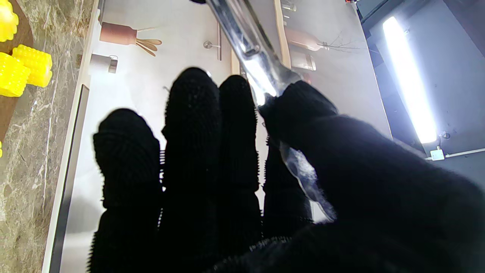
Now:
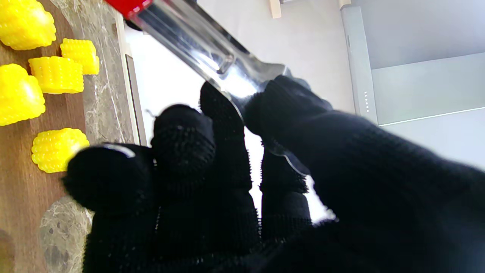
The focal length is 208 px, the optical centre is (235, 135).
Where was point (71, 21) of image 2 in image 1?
[35, 35]
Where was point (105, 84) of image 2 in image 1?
[48, 104]
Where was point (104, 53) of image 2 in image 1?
[60, 74]
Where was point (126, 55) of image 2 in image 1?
[83, 85]
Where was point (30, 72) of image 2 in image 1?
out of view
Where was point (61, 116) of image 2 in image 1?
out of view
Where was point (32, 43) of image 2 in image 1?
out of view
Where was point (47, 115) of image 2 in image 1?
out of view
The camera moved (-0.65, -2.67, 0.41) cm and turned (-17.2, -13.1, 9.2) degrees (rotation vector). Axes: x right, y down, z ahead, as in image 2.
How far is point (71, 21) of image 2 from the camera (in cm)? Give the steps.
In image 1: (35, 35)
Lens distortion: too large to triangulate
Depth by eye ≈ 32.4 cm
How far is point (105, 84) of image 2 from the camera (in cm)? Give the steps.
In image 1: (48, 104)
Lens distortion: small
Corrected for the turn = (48, 104) rotated by (17.2, 13.1, -9.2) degrees = (105, 71)
Disparity in y = 71 - 84 = -13 px
Pixels from centre = 71 - 135 = -64 px
Depth = (focal length * move down - pixels from centre * move ahead) / disparity = (208 * (-2.67) - (-64) * 0.41) / (-13) = (-555.36 - (-26.24)) / (-13) = -529.12 / (-13) = 40.7 cm
